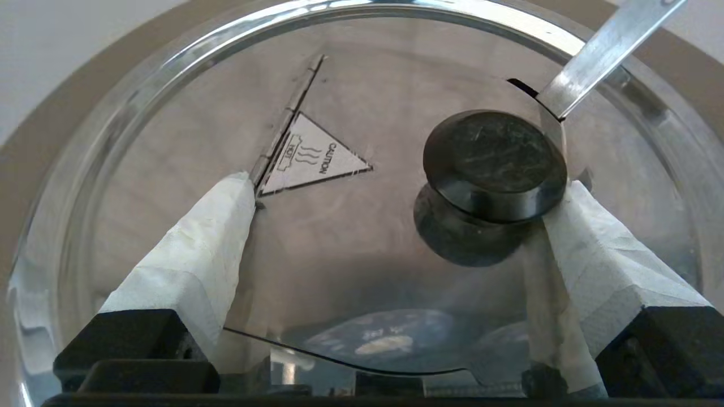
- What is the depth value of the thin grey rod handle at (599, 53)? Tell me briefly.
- Somewhere near 14 centimetres.
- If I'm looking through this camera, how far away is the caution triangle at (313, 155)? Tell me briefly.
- 15 centimetres or so.
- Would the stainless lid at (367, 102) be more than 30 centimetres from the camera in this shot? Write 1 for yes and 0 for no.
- 0
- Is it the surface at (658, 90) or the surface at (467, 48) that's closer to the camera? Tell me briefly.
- The surface at (658, 90) is in front.
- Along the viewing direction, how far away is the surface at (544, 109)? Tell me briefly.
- Somewhere near 16 centimetres.
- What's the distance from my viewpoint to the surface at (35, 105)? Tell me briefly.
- The surface at (35, 105) sits about 16 centimetres away.
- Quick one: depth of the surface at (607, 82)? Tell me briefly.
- That's 17 centimetres.
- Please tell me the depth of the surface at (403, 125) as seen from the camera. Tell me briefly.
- I'd estimate 16 centimetres.
